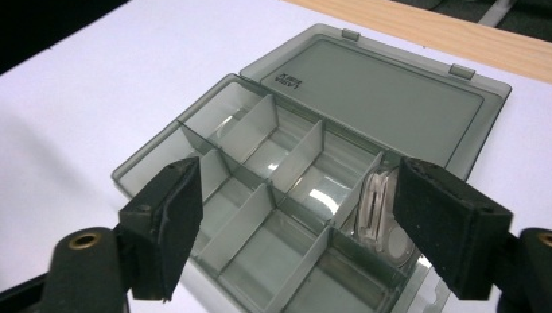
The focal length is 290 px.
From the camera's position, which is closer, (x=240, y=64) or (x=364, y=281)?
(x=364, y=281)

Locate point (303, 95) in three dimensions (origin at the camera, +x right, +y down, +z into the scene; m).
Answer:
(0.025, -0.056, 0.270)

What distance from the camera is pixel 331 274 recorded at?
0.193 metres

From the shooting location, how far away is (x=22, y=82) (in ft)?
1.171

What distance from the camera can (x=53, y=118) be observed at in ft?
1.030

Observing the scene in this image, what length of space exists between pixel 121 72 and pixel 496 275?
0.386 metres

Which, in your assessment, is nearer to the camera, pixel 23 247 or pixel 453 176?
pixel 453 176

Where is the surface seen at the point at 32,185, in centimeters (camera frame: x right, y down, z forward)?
(-22.3, 2.7, 26.6)

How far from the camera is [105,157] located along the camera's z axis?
0.275 metres

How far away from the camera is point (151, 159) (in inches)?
9.02

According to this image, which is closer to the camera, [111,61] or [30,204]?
[30,204]

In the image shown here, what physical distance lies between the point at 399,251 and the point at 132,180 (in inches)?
7.36

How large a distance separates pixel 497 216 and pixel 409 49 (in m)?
0.292

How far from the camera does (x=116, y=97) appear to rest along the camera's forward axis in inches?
12.63

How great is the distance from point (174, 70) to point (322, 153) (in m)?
0.203

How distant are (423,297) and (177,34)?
383 millimetres

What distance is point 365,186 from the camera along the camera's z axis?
183mm

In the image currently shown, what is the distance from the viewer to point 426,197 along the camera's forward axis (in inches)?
3.27

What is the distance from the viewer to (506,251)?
0.065m

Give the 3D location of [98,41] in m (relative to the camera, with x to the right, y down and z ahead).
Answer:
(-0.239, -0.155, 0.391)

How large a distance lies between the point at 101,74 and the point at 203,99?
18.8cm

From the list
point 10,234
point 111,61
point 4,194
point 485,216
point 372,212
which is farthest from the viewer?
point 111,61

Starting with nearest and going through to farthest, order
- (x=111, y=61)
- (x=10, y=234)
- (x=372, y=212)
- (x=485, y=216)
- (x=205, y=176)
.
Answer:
(x=485, y=216), (x=372, y=212), (x=205, y=176), (x=10, y=234), (x=111, y=61)
